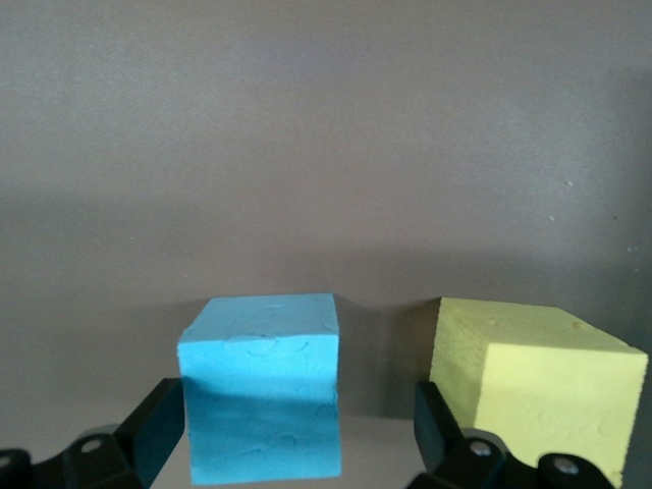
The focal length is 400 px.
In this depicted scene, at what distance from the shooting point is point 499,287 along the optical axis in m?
0.20

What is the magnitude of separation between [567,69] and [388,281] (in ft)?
0.44

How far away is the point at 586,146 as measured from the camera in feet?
0.64

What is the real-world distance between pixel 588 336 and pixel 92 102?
0.24 metres

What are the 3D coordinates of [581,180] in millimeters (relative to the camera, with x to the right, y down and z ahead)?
(127, -33, 197)

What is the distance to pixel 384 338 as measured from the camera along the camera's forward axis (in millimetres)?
207

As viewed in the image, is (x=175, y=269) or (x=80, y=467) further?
(x=175, y=269)

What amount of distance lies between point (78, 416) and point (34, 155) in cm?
13.6

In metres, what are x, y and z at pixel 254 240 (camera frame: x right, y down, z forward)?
(-0.037, -0.003, 0.196)

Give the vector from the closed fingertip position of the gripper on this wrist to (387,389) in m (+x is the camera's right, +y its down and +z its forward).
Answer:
(0.043, 0.018, 0.049)

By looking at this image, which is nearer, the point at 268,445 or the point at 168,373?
the point at 268,445

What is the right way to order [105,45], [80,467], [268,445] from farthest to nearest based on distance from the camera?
[105,45]
[268,445]
[80,467]

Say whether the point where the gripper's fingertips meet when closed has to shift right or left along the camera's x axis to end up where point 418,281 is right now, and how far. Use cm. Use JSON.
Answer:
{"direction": "right", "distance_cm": 5.7}

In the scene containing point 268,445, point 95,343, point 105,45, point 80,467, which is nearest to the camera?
point 80,467

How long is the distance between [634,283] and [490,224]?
3.41 inches

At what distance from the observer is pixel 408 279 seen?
203mm

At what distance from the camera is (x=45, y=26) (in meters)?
0.18

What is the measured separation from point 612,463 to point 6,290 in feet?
0.93

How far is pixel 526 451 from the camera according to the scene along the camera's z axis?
154 mm

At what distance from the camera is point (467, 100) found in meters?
0.19

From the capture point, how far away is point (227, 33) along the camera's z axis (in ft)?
0.59

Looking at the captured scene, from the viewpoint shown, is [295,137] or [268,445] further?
[295,137]

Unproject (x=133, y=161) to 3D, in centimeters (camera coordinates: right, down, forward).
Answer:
(-9.3, -4.0, 18.7)

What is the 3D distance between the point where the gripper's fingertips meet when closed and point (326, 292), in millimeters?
53

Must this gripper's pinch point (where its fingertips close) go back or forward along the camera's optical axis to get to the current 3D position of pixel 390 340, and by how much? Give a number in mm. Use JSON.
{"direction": "forward", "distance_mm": 44}

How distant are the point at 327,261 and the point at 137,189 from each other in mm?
99

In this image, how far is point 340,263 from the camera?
0.655 feet
